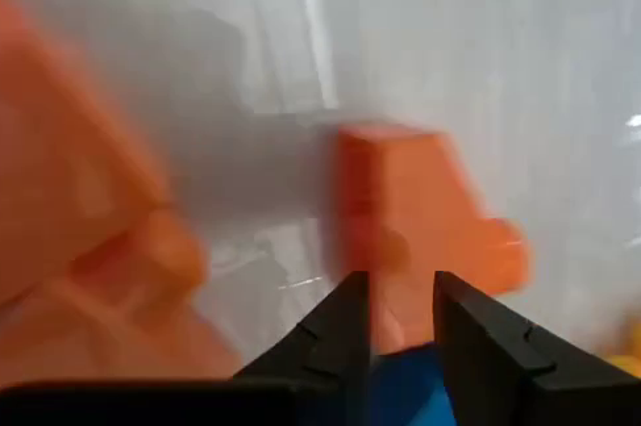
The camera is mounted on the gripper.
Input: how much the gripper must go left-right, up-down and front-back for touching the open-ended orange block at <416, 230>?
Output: right by 0.6 cm, then up by 1.1 cm, then forward by 1.8 cm
